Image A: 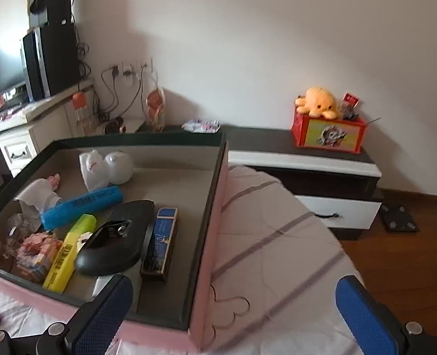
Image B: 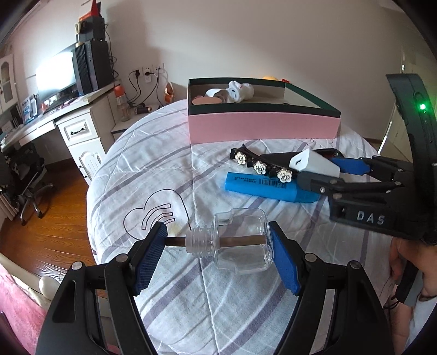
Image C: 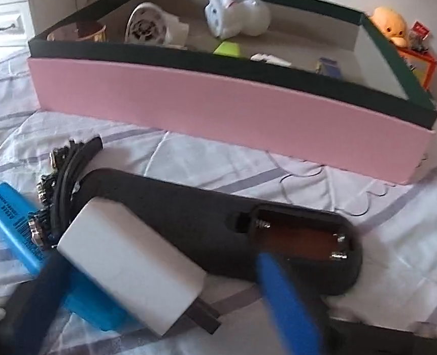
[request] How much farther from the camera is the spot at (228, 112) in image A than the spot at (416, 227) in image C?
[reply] 1074 mm.
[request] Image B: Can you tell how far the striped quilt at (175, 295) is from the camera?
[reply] 96 mm.
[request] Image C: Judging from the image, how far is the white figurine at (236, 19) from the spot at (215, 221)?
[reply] 242 mm.
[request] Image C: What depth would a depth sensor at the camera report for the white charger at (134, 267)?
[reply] 95 mm.
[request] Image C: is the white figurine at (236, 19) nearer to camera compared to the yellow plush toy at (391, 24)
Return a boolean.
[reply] True
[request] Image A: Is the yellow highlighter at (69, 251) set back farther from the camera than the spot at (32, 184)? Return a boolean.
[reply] False
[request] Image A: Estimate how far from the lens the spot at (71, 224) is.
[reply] 230 mm.
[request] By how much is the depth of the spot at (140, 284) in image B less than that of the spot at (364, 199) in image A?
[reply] 909 mm.
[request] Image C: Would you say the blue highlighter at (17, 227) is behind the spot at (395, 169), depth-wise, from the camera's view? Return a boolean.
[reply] False
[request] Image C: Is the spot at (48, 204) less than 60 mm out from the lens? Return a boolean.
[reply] False
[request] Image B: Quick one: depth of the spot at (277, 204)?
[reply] 156 mm.
